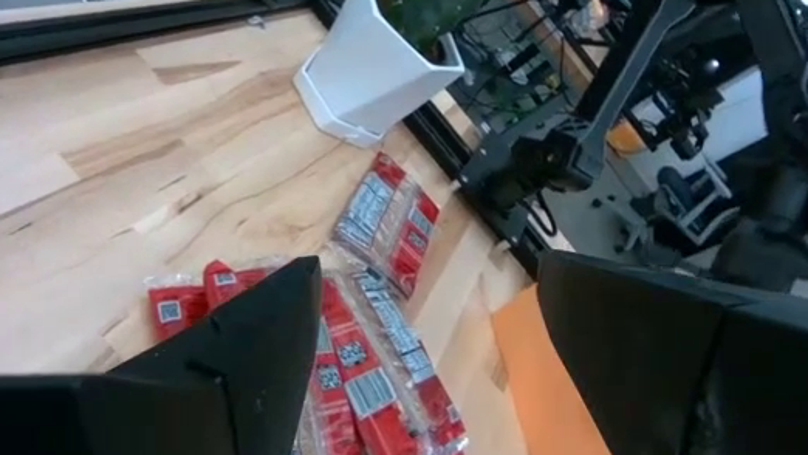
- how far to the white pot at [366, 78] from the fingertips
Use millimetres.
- 433 millimetres
